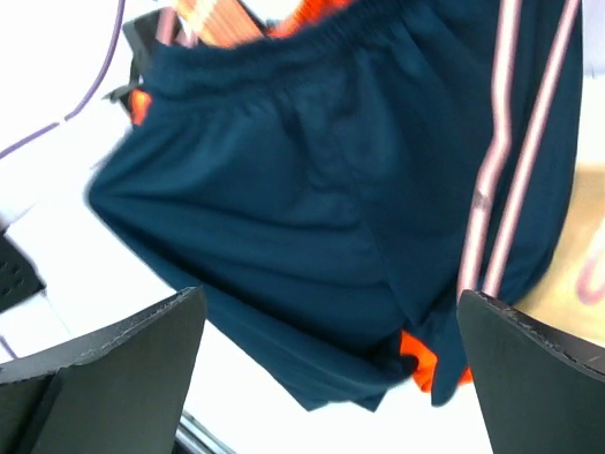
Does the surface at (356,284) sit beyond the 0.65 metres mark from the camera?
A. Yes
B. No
B
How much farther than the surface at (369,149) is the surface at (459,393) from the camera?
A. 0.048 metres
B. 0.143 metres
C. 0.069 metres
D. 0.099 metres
B
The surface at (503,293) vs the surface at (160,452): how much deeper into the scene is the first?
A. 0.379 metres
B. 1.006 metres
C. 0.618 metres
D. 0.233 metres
A
